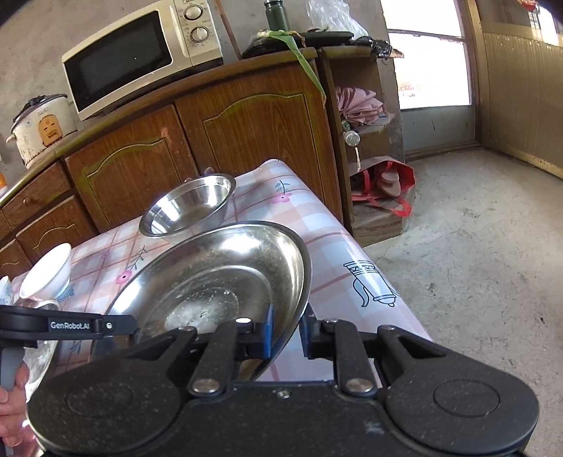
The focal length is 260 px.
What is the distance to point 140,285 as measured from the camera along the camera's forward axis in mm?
214

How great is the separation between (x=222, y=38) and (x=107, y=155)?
1.925 feet

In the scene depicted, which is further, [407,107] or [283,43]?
[407,107]

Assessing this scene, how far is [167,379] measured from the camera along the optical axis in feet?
0.18

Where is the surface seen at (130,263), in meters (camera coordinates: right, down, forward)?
(-0.249, 0.028, 0.376)

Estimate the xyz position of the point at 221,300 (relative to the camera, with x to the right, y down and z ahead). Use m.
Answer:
(-0.046, 0.042, 0.194)

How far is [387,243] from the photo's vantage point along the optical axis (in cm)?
92.0

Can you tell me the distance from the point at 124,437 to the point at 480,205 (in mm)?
1330

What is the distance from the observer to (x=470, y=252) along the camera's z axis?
758mm

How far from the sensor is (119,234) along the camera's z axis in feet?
1.52

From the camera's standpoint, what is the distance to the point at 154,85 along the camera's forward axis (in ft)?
1.85

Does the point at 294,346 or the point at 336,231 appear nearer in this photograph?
the point at 294,346

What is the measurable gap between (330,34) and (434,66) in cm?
122.7

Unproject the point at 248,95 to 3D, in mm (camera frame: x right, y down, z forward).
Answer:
(-84, -370, 566)

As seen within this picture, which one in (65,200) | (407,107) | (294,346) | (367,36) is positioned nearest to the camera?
(294,346)

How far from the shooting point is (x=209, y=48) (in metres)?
0.53

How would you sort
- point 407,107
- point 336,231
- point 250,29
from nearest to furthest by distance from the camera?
point 336,231 → point 250,29 → point 407,107

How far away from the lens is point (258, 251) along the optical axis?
210 millimetres

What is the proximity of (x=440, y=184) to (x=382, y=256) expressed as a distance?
25.27 inches

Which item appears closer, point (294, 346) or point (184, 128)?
point (294, 346)

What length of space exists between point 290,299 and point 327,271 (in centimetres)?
10.5

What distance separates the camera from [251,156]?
654 mm

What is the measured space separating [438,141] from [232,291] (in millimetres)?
1814
